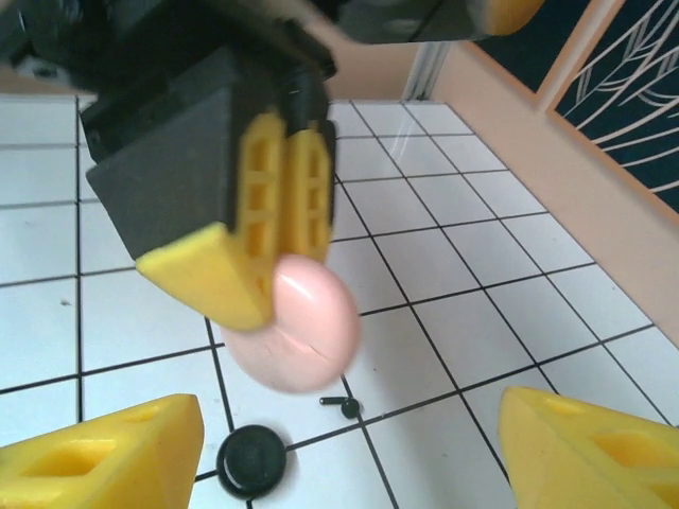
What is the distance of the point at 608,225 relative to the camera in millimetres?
539

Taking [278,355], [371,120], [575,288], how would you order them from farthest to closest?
[371,120], [575,288], [278,355]

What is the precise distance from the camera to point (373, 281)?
448 millimetres

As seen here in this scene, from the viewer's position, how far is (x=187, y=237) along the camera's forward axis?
0.11 meters

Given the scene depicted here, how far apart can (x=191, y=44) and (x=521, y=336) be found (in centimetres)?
43.0

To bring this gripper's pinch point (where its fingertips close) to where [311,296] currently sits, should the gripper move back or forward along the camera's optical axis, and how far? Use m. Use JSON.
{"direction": "forward", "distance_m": 0.031}

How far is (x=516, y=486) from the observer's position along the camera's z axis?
8.6 centimetres

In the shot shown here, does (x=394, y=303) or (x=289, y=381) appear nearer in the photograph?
(x=289, y=381)

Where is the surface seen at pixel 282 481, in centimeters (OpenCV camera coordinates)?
(-4.1, 16.1, 30.0)

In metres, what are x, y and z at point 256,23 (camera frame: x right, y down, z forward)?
(-0.023, -0.066, 0.117)

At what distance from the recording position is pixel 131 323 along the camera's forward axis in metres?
0.35

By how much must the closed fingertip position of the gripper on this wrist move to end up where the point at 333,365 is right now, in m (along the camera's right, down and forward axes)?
(-0.004, -0.001, 0.037)

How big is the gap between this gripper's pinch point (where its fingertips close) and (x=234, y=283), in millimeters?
46

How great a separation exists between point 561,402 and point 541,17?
0.67 m

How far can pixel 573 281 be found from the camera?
1.711 ft

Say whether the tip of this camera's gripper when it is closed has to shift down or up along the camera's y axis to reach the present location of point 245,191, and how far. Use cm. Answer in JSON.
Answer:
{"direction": "up", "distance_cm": 5.2}

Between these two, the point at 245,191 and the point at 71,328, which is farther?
the point at 71,328

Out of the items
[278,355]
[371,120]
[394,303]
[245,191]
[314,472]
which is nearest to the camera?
[245,191]

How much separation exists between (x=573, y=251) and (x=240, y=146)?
56.9 cm

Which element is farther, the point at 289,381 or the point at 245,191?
the point at 289,381

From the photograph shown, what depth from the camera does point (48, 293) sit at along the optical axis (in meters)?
0.36

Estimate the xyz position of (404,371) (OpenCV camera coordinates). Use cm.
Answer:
(6.0, 10.3, 38.3)

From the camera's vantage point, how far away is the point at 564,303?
49.2cm

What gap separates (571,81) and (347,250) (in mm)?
390

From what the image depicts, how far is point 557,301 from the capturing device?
0.49 metres

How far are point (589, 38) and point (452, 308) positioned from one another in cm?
39.6

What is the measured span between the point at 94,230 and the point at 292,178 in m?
0.35
